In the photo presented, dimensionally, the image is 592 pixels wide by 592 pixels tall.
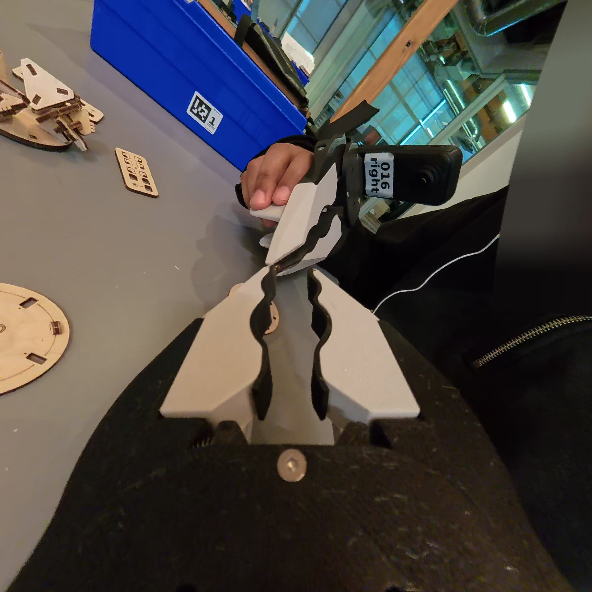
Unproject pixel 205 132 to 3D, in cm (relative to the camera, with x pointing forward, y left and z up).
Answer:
(35.3, 12.9, 23.3)

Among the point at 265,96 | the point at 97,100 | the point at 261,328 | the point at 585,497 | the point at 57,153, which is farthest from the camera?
the point at 265,96

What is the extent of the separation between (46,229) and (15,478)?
0.412 feet

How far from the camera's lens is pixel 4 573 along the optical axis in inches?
3.00

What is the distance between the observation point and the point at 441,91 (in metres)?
4.374

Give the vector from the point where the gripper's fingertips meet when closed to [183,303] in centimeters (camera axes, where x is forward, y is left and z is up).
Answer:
(2.4, 8.0, -2.0)

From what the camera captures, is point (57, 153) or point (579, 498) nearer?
point (579, 498)

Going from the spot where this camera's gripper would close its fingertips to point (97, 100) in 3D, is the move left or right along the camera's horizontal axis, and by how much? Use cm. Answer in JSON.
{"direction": "left", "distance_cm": 19.8}

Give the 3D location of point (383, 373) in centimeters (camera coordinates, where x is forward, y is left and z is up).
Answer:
(7.4, -2.6, -2.3)

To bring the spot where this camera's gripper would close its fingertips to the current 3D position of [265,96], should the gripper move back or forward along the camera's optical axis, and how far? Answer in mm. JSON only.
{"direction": "forward", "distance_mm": 164}

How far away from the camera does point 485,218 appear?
0.279 m

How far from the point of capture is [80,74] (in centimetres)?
25.3

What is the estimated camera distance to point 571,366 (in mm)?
182

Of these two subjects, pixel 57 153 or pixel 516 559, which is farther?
pixel 57 153

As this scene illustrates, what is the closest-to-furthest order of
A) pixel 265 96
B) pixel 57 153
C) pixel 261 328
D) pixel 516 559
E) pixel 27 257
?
pixel 516 559
pixel 261 328
pixel 27 257
pixel 57 153
pixel 265 96

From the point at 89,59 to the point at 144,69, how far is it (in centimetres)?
5.5

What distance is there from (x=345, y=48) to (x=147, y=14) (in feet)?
20.158

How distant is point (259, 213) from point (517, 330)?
237 millimetres

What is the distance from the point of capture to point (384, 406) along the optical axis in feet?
0.215

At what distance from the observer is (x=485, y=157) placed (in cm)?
246.2

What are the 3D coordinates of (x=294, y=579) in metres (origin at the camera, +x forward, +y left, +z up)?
(0.037, 0.000, -0.043)

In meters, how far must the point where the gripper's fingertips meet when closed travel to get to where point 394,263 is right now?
0.246

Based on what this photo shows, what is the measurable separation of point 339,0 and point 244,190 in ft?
22.585

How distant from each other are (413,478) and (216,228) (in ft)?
0.841

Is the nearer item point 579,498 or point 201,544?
point 201,544

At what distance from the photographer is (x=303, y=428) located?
18.5 centimetres

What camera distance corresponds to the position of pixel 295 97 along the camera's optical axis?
4.428ft
